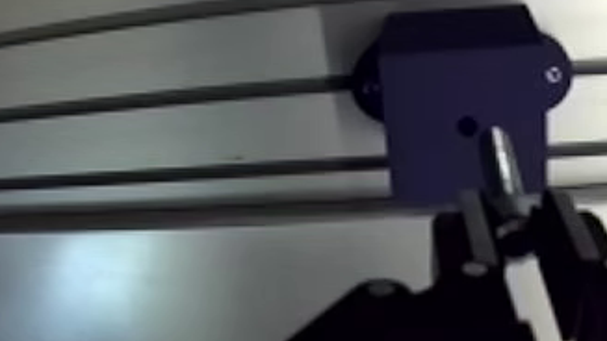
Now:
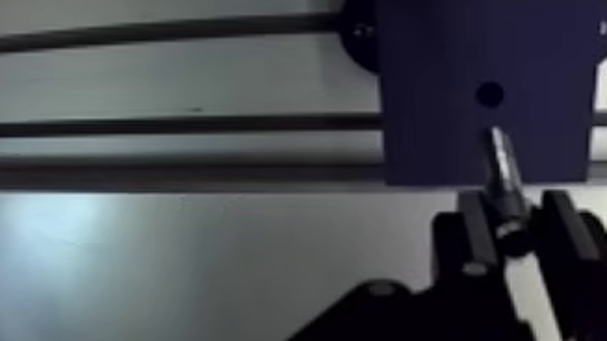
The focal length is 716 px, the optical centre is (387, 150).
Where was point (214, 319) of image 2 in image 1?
[252, 340]
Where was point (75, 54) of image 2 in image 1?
[135, 115]
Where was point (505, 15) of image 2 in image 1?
[475, 67]
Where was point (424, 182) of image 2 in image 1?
[426, 203]
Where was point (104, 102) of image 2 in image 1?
[160, 154]
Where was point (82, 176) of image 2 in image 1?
[139, 218]
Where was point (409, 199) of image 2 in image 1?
[414, 223]
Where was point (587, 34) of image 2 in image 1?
[537, 77]
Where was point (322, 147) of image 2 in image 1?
[340, 185]
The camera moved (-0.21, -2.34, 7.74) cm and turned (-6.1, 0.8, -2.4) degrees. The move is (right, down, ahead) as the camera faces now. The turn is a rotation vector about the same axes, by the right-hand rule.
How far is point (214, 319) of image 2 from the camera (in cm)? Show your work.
Match in image 1: (252, 340)
Lens distortion: too large to triangulate
Estimated depth ≈ 39.8 cm
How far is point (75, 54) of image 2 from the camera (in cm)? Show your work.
Match in image 1: (135, 115)
Lens distortion: too large to triangulate
Estimated depth ≈ 31.8 cm
